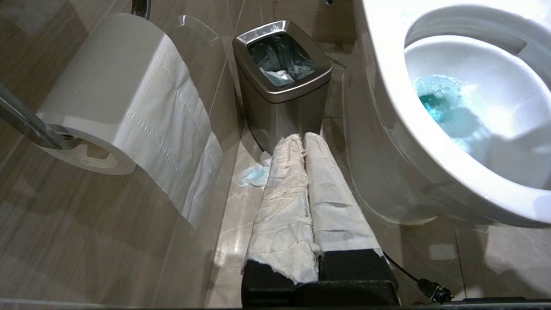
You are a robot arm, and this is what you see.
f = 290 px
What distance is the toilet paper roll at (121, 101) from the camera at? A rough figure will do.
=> approximately 18 cm
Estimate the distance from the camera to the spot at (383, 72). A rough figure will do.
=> approximately 46 cm
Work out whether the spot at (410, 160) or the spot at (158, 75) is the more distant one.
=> the spot at (410, 160)
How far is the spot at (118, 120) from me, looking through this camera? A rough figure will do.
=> approximately 18 cm
